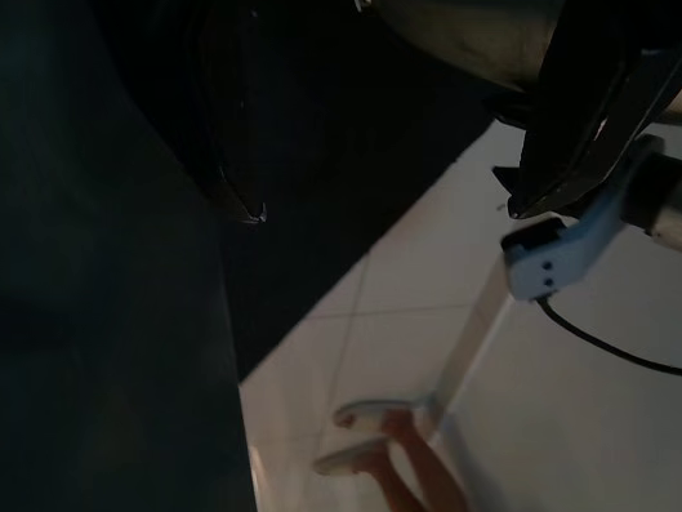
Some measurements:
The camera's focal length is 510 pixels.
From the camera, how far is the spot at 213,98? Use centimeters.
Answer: About 7.5 cm
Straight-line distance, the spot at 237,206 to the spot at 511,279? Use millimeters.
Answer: About 243 mm
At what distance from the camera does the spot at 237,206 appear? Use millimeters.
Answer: About 99 mm
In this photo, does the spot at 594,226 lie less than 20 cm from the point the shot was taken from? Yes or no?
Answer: No
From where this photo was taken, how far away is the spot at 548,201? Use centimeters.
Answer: About 9.9 cm
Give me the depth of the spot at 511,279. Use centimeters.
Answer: About 30.9 cm
